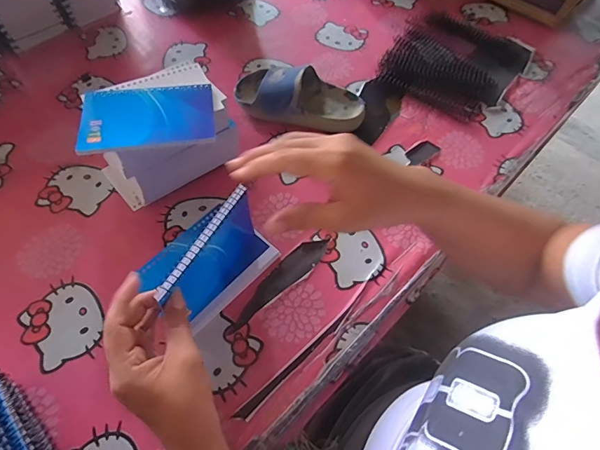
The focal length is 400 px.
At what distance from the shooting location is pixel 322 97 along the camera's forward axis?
562 mm

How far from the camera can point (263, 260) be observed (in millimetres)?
429

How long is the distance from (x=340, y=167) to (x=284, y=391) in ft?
0.715

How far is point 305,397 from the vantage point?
0.367m

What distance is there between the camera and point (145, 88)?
40.6cm

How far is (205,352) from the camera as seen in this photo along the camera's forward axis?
1.238 feet

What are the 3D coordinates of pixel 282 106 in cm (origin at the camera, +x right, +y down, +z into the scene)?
(-2.4, -15.8, 52.6)

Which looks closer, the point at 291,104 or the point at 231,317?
the point at 231,317

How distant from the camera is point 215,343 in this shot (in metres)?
0.384

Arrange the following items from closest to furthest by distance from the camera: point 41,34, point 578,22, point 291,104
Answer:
point 291,104
point 41,34
point 578,22

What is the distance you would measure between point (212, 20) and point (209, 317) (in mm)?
510

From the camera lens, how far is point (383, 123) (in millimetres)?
563

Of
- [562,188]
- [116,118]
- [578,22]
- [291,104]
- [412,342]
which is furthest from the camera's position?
[562,188]

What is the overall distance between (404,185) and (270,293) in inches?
7.67

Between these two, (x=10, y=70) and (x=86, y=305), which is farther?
(x=10, y=70)

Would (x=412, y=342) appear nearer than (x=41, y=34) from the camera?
No

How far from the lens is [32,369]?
0.357 meters

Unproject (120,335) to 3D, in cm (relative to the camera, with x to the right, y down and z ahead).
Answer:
(-13.2, 8.1, 28.3)

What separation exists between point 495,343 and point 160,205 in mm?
363

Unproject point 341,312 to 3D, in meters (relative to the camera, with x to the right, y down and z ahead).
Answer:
(0.041, 0.089, 0.413)

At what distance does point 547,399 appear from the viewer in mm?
211

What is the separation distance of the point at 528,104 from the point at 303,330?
18.61 inches

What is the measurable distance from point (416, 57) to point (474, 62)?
91mm
